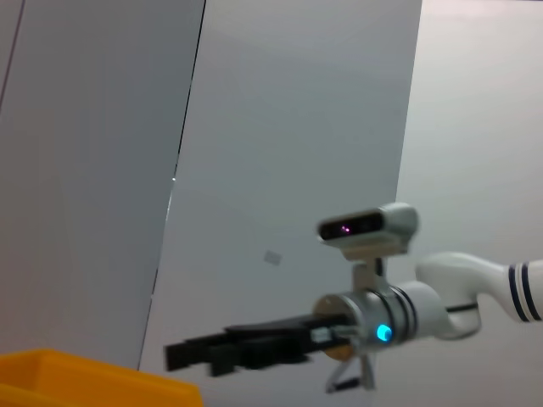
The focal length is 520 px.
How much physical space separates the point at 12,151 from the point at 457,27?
1.985 metres

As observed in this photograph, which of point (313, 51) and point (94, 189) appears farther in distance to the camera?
point (313, 51)

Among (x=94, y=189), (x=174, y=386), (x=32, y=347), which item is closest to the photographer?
(x=174, y=386)

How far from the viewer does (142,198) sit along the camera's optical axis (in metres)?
0.834

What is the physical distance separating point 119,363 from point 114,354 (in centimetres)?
2.7

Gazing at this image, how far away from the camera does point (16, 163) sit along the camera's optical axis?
0.574 meters

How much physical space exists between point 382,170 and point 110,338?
0.534 metres

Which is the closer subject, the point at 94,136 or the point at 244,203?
the point at 94,136

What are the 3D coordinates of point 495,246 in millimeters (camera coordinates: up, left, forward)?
(-161, -916, 2079)

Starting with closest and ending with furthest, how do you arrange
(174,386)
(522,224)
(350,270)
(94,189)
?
1. (174,386)
2. (94,189)
3. (350,270)
4. (522,224)

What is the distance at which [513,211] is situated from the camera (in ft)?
6.760

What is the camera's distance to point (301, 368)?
0.879 metres

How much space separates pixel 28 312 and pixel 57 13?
0.351 meters

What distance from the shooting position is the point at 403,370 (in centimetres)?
239.2

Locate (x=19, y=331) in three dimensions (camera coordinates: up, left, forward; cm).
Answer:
(-14.6, 28.7, 60.7)

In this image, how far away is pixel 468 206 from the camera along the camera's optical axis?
6.858ft

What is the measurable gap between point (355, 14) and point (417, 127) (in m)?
1.252

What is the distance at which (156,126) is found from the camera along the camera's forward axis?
85.2cm

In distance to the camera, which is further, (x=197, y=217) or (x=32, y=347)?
(x=197, y=217)

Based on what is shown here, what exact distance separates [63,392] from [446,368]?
2175 mm

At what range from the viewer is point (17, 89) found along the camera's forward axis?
1.845ft

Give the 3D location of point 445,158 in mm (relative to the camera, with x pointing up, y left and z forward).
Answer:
(194, -723, 2100)

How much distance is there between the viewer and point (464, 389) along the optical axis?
93.21 inches
